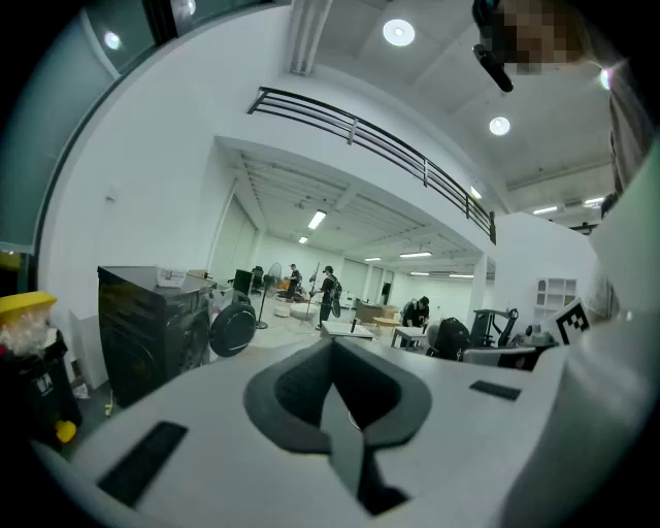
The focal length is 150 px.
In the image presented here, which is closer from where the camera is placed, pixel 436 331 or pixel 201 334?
pixel 201 334

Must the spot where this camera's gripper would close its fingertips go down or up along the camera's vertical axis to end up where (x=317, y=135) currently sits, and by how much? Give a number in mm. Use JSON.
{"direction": "up", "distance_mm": 1675}

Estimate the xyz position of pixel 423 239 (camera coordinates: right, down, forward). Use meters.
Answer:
(2.430, -0.616, 3.699)

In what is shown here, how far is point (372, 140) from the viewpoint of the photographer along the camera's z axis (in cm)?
196.9

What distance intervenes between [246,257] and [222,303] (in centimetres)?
363.2

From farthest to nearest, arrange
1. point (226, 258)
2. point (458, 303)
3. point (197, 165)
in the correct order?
point (458, 303) > point (226, 258) > point (197, 165)

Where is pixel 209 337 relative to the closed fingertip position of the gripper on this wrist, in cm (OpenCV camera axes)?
(-87.3, 48.3, 78.0)

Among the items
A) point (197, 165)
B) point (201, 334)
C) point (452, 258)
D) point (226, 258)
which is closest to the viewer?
point (201, 334)

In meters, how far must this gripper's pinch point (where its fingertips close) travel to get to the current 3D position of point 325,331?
1.847

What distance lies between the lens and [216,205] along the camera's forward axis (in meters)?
2.028

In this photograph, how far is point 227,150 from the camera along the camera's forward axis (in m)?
1.641

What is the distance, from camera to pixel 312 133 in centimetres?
163.0

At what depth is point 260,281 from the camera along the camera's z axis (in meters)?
5.227

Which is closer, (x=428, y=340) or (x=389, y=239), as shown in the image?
(x=428, y=340)

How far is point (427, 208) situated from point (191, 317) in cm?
291.3

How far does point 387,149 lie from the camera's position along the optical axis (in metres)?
2.039

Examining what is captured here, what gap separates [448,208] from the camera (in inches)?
90.75

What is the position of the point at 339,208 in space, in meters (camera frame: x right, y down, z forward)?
(0.183, -1.070, 2.950)

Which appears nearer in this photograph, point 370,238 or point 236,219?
point 236,219

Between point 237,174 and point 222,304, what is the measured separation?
7.282 feet

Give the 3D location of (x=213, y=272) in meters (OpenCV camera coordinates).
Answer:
(-2.443, 0.201, 2.821)

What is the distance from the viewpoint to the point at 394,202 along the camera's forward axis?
6.978ft

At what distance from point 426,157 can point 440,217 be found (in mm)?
1177

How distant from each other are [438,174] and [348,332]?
3155 mm

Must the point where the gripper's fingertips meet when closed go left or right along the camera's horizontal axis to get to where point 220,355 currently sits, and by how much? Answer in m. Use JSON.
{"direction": "left", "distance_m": 0.841}

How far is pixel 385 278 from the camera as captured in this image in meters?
5.208

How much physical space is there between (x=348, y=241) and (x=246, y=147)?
4.003 metres
